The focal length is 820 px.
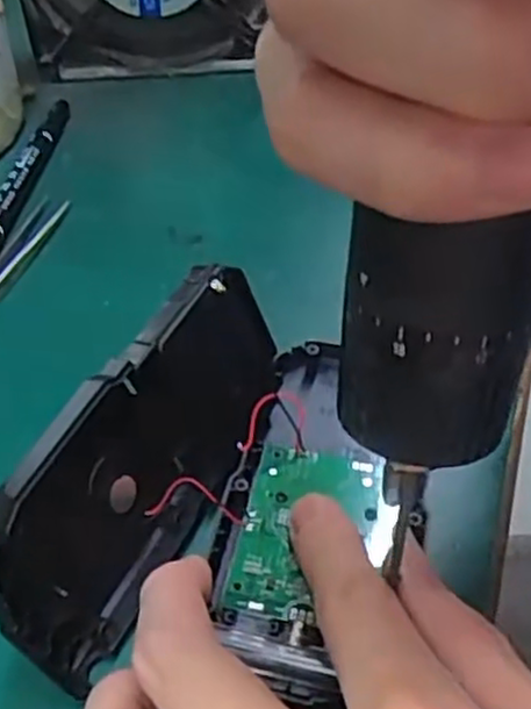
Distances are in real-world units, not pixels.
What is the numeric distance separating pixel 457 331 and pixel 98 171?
0.251 m

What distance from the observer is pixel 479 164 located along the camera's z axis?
117 millimetres

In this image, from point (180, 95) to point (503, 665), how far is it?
0.993ft

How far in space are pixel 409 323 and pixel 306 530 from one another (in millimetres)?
97

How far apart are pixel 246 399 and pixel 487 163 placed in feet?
0.463

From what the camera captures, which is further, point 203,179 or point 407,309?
point 203,179

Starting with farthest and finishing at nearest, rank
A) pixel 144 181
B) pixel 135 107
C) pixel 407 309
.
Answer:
pixel 135 107 → pixel 144 181 → pixel 407 309

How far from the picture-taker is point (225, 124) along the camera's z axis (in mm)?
379

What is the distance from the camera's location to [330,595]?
19.1 centimetres

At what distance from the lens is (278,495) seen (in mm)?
241

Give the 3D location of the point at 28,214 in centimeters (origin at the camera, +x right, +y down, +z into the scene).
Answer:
(-9.6, -5.6, 33.1)

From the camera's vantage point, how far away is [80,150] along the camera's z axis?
0.366 meters

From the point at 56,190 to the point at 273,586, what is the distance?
20.2 cm

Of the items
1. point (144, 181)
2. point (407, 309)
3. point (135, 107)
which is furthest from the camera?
point (135, 107)

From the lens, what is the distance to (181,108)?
389mm

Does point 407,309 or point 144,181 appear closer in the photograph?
point 407,309

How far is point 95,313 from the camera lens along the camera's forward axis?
30.6cm

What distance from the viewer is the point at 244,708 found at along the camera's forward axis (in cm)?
16.2

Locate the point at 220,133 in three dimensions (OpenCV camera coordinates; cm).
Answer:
(-2.1, -9.9, 37.7)

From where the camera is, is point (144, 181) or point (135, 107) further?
point (135, 107)

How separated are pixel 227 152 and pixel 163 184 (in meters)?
0.034

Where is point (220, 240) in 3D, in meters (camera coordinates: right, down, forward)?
(-0.019, -0.045, 0.332)

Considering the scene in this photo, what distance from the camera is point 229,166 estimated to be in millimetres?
362
